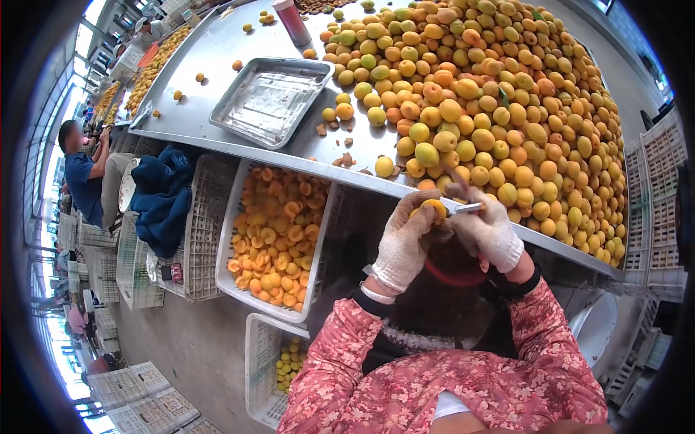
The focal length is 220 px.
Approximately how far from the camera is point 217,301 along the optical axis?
879 millimetres

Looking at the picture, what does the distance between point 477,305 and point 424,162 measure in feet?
2.049

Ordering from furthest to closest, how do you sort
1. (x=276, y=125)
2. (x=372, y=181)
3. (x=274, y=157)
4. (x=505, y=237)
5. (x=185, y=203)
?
(x=185, y=203), (x=276, y=125), (x=274, y=157), (x=372, y=181), (x=505, y=237)

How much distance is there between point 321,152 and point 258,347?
0.652 meters

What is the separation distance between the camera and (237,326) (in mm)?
885

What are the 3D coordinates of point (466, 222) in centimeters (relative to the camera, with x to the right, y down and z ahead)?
(14.1, 0.8, 25.9)

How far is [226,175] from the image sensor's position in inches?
28.57

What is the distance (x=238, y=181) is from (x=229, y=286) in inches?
13.71

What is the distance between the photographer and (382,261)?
301mm

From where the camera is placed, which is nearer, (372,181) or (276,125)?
(372,181)

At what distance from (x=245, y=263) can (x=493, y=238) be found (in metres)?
0.653

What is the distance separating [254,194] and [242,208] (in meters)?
0.064

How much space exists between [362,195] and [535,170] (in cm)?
65.5

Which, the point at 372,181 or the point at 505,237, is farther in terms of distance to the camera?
the point at 372,181

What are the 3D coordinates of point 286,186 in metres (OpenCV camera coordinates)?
(-0.215, -0.091, 0.654)

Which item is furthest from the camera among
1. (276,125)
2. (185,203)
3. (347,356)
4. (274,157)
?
(185,203)

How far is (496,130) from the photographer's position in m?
0.354

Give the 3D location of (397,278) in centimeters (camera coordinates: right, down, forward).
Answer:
(5.6, 8.5, 29.4)

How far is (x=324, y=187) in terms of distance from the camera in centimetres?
66.3

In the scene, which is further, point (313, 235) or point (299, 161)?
point (313, 235)

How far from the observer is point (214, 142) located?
1.586 ft

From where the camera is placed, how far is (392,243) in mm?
290

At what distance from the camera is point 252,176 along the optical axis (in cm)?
69.9
